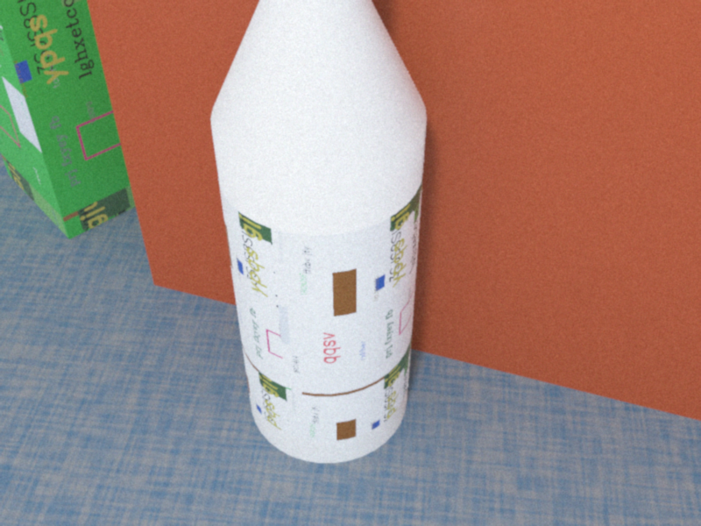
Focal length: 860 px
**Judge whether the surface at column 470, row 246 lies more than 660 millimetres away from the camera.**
no

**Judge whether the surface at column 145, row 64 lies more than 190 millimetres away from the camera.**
yes

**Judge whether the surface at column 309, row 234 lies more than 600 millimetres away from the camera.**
no

